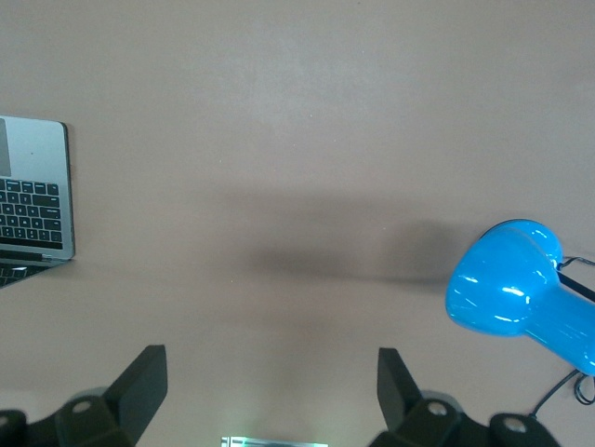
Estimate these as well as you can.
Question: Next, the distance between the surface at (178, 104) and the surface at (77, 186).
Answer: 0.203m

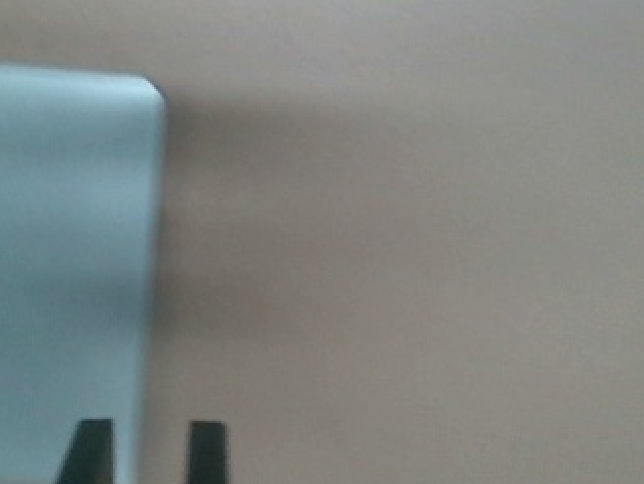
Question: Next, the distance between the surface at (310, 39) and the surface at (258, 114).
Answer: 0.041m

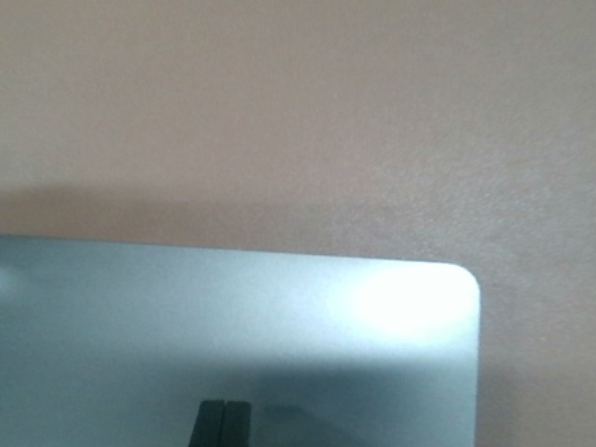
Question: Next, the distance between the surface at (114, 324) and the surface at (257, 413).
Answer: 0.061m

